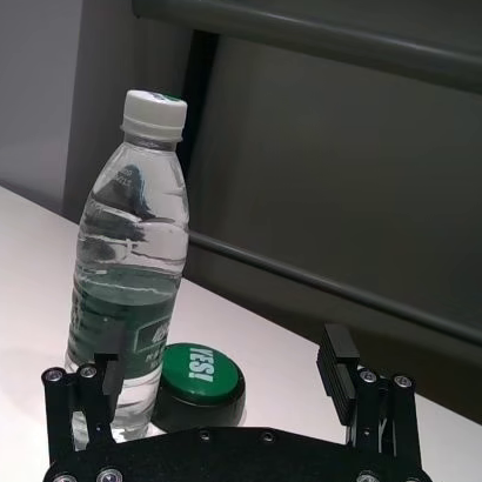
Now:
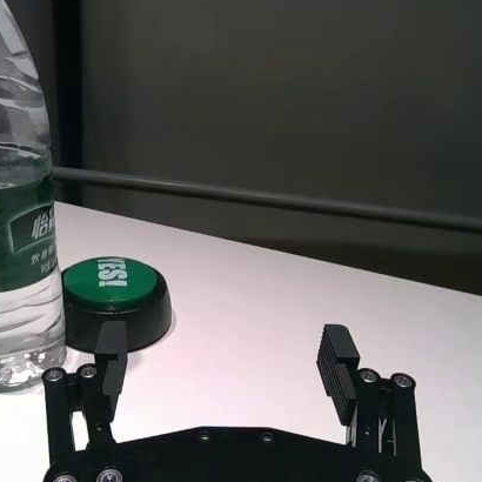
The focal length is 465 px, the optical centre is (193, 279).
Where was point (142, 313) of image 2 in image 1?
[219, 409]
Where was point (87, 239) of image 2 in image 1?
[178, 310]
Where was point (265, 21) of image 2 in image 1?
[380, 130]
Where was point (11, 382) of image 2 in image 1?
hidden
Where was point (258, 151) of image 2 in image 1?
[349, 244]
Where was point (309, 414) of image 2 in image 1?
out of view
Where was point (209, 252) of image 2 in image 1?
[286, 347]
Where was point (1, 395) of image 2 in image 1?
hidden
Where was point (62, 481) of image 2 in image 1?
on the gripper
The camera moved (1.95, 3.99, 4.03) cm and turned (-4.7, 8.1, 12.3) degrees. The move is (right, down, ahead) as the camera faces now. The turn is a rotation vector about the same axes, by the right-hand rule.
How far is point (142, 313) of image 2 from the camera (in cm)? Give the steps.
In image 1: (219, 409)
Lens distortion: small
With the camera's turn undone = (219, 409) rotated by (4.7, -8.1, -12.3) degrees = (176, 367)
Parallax in y = 367 - 313 = 54 px
Pixels from centre = 367 - 279 = 88 px
Depth = (focal length * move down - pixels from centre * move ahead) / parallax = (465 * 3.99 - 88 * 4.03) / 54 = (1855.35 - 354.64) / 54 = 1500.71 / 54 = 27.8 cm
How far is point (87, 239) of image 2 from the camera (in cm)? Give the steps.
In image 1: (178, 310)
Lens distortion: small
With the camera's turn undone = (178, 310) rotated by (4.7, -8.1, -12.3) degrees = (115, 282)
Parallax in y = 282 - 239 = 43 px
Pixels from centre = 282 - 279 = 3 px
Depth = (focal length * move down - pixels from centre * move ahead) / parallax = (465 * 3.99 - 3 * 4.03) / 43 = (1855.35 - 12.09) / 43 = 1843.26 / 43 = 42.9 cm
